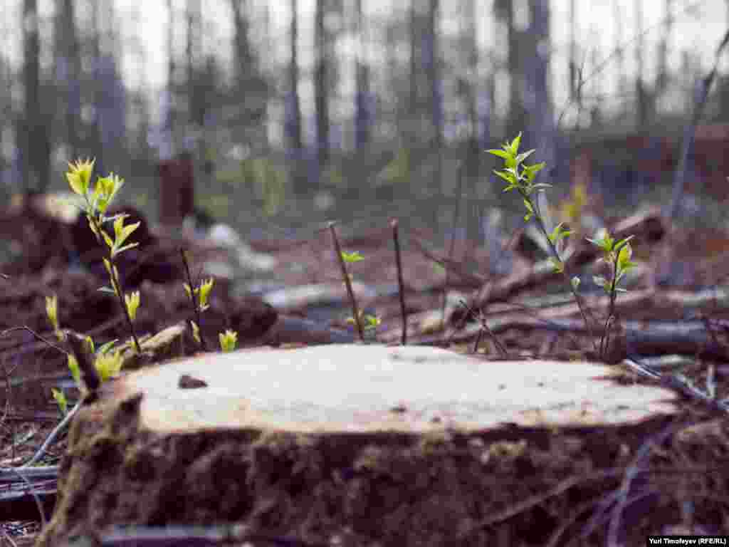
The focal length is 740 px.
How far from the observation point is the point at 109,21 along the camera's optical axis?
29.9 m

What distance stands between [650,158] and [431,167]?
513 centimetres

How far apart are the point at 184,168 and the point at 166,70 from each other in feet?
47.5

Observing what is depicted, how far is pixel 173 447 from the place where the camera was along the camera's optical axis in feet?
4.41

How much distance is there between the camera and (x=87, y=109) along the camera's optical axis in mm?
28016

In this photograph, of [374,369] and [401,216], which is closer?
[374,369]

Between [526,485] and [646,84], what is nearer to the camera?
[526,485]

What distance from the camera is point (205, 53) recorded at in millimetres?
24328

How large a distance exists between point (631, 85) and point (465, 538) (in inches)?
922

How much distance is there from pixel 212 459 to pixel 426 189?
1534 cm

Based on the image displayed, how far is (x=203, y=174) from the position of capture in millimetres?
15383

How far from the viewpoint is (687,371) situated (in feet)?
10.6

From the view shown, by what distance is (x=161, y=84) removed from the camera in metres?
28.1

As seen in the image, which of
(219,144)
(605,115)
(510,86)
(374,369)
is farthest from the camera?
(605,115)

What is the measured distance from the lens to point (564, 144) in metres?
14.3

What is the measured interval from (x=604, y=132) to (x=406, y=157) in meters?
7.38

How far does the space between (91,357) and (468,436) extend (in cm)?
107

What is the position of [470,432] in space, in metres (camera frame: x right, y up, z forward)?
(0.19, -0.29, 1.35)

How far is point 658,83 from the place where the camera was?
824 inches

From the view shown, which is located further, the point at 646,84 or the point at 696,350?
the point at 646,84

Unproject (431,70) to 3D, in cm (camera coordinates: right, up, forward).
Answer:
(178, 542, 1973)

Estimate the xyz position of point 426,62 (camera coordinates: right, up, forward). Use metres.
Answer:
(2.08, 7.06, 24.67)

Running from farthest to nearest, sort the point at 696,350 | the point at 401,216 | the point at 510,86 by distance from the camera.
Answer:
the point at 510,86
the point at 401,216
the point at 696,350
